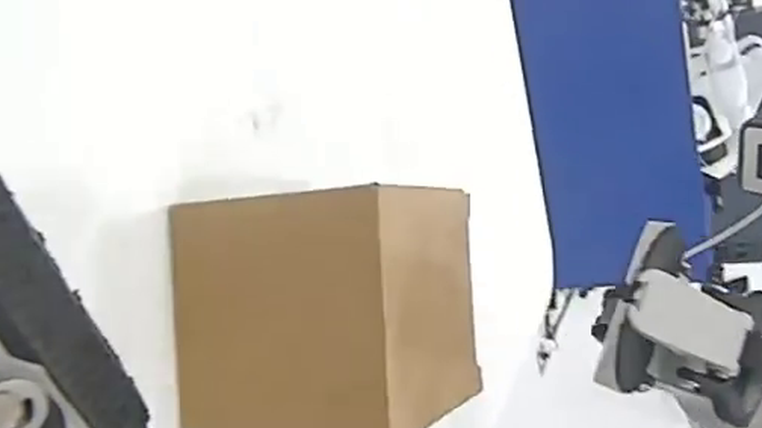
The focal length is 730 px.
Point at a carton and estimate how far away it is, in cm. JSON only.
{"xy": [321, 315], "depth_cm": 22.6}
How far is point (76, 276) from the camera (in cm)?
20.7
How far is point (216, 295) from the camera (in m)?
0.24
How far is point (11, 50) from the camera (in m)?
0.19
